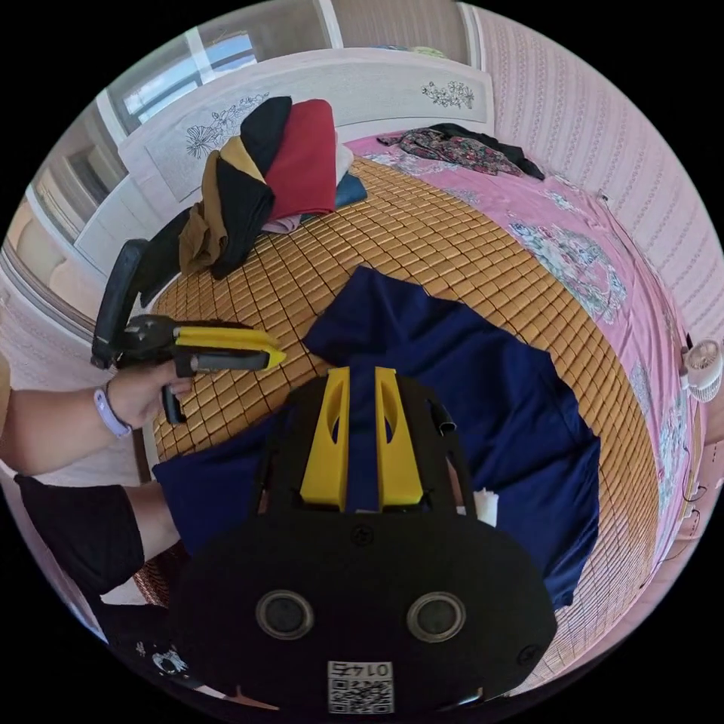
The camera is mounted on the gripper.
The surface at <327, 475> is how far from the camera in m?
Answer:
Approximately 0.06 m
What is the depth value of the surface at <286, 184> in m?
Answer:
Approximately 0.28 m
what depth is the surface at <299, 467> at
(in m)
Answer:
Approximately 0.07 m
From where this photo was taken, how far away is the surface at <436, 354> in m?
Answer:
Approximately 0.24 m
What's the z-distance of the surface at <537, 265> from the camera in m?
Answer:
Approximately 0.29 m
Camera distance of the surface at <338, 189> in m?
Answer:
Approximately 0.35 m
